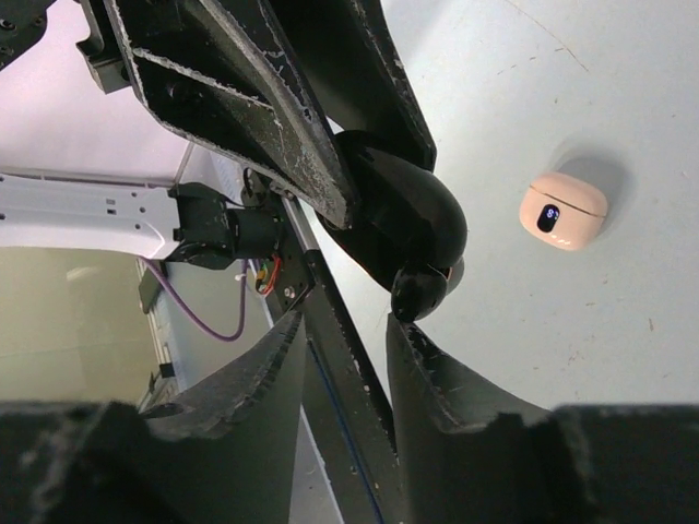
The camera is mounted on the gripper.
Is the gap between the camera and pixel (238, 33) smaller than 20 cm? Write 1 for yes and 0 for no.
1

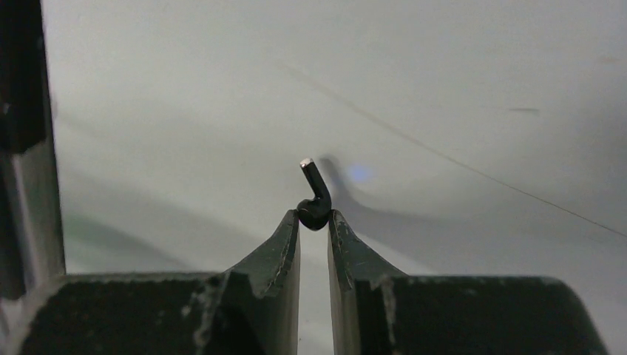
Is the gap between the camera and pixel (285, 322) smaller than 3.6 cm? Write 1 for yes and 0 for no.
0

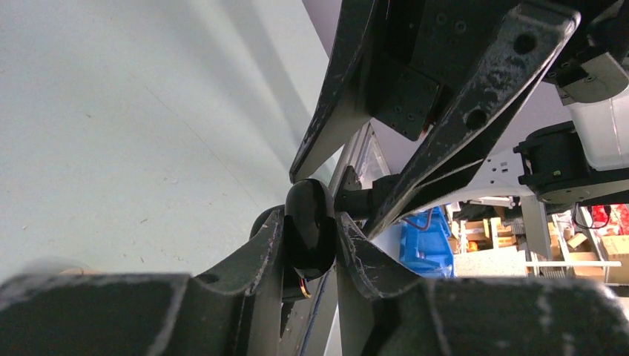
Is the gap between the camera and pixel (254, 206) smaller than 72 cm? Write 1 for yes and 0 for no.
1

